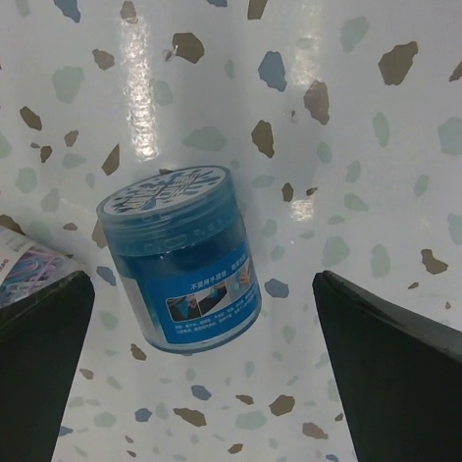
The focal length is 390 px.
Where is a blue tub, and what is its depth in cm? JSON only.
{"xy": [182, 256], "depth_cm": 15.7}
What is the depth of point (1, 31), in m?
0.187
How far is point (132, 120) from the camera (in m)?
0.199
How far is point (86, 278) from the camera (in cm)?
14.7
